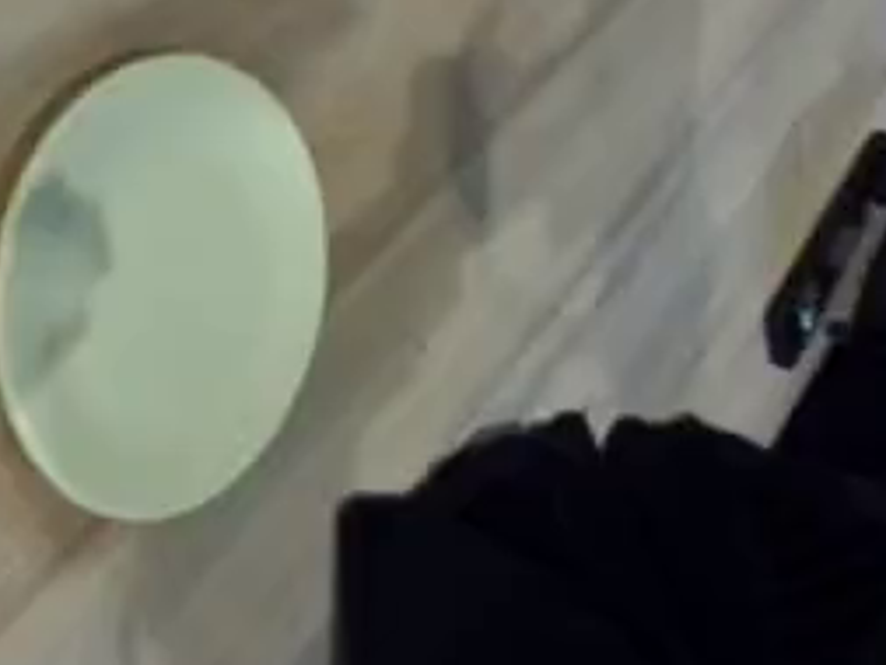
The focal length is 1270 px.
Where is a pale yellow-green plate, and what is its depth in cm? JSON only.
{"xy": [155, 302], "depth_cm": 31.5}
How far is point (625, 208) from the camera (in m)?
0.53
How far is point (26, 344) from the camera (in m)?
0.28
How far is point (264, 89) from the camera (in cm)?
32.9
